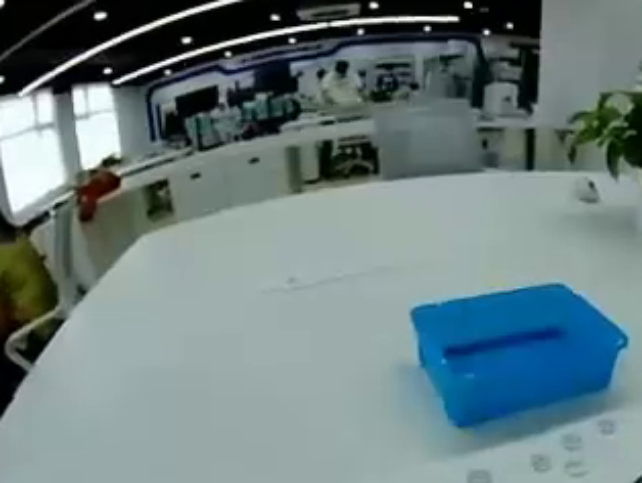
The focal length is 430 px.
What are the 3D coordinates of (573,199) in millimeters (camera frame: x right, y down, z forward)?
(538, -119, 838)

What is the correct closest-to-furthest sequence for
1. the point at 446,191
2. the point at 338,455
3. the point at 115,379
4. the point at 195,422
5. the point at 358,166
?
the point at 338,455, the point at 195,422, the point at 115,379, the point at 446,191, the point at 358,166

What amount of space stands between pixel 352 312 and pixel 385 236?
0.824 ft

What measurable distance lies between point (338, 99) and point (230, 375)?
16.057 ft

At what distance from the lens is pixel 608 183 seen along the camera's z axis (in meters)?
0.977

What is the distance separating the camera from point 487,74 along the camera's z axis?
4.581m

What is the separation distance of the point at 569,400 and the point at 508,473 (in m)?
0.101

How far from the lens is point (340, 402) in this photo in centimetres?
36.2

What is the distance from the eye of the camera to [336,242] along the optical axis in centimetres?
74.4

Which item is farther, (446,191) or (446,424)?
(446,191)

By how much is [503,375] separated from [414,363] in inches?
4.73

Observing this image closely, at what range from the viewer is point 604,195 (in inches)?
34.34

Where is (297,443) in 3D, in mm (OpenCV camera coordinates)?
(-26, 160, 327)

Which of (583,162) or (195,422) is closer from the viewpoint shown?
(195,422)

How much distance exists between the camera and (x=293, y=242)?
2.578 feet

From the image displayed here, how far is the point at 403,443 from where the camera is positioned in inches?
11.84

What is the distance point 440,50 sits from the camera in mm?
4680

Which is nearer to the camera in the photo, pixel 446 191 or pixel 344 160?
pixel 446 191

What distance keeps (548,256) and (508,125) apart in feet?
8.341

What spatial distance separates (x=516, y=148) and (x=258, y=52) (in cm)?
335.5

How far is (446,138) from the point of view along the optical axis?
1734 millimetres

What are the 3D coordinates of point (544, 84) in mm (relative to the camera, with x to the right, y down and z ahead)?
(1635, -1379, 3030)

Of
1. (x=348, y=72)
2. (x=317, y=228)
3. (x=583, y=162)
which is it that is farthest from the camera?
(x=348, y=72)
